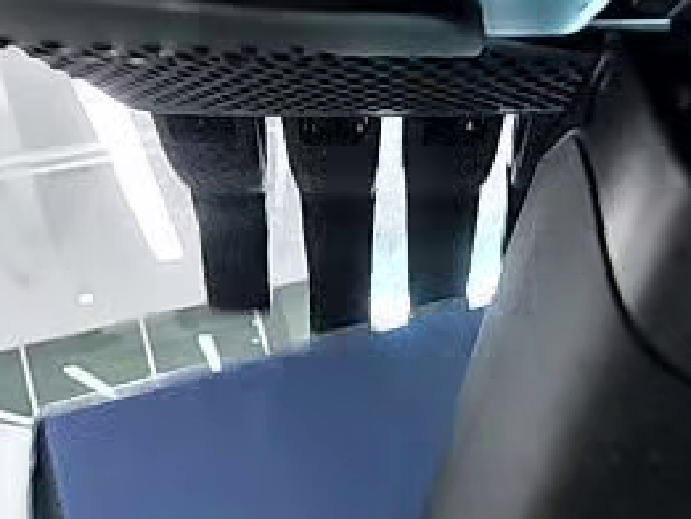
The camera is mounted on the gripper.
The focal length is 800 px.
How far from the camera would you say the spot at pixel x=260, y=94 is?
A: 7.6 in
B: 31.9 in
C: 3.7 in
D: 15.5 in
C: 3.7 in

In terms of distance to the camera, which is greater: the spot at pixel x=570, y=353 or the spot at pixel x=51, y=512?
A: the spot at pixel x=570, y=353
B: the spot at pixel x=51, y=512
B: the spot at pixel x=51, y=512

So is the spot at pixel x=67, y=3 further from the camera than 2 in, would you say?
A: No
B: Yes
B: Yes

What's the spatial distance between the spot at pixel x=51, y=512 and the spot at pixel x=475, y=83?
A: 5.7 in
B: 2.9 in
B: 2.9 in

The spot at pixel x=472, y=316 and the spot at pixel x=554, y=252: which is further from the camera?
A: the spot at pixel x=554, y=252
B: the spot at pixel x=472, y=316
B: the spot at pixel x=472, y=316

